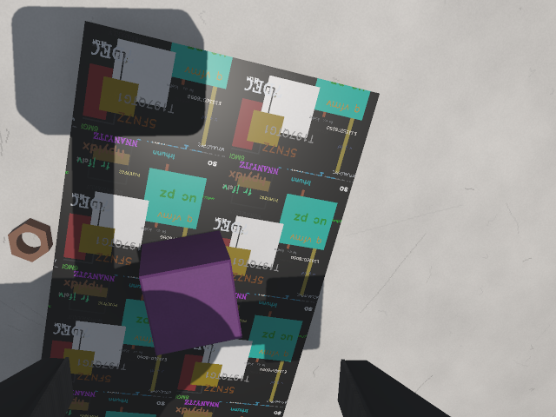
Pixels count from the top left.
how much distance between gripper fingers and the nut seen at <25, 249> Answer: 4.0 inches in a straight line.
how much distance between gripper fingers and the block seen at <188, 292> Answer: 1.3 inches in a straight line.
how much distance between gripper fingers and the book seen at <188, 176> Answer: 3.3 inches in a straight line.
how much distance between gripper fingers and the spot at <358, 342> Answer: 4.8 inches in a straight line.
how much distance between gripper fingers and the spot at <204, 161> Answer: 3.5 inches in a straight line.
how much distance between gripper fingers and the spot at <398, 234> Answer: 5.2 inches in a straight line.
